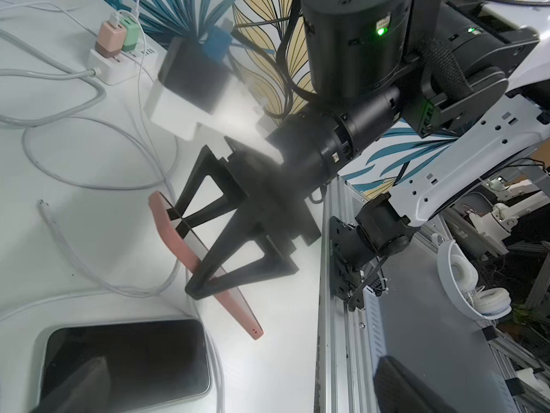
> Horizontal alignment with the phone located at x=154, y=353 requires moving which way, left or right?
Left.
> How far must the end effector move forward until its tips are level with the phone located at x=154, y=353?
12.3 centimeters.
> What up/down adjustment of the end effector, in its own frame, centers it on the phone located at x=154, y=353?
15.3 centimeters down.
